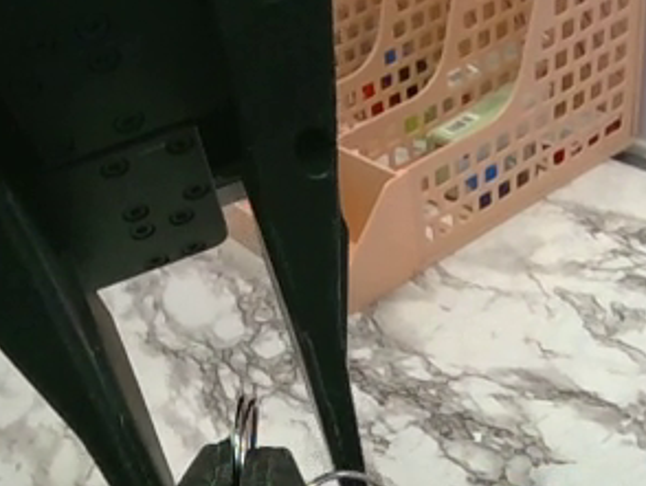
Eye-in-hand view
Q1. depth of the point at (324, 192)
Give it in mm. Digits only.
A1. 166

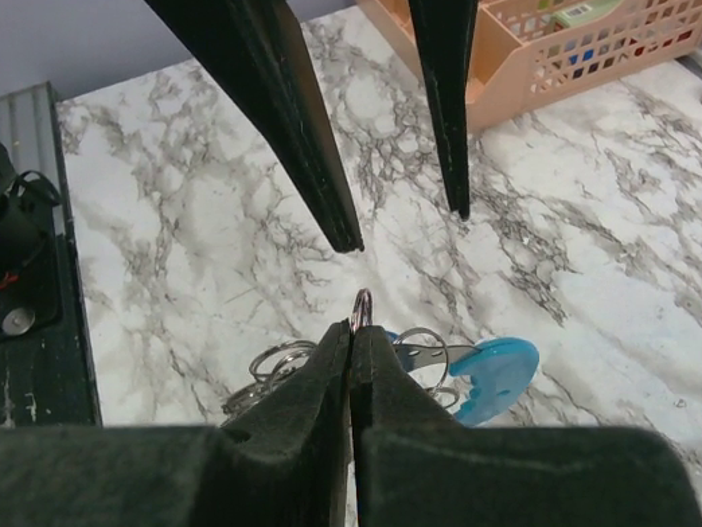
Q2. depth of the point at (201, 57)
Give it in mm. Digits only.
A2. 114

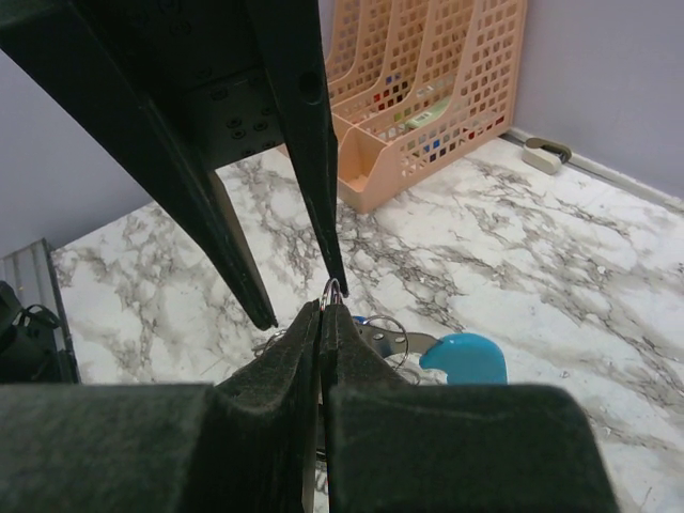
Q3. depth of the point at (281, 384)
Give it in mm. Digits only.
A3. 77

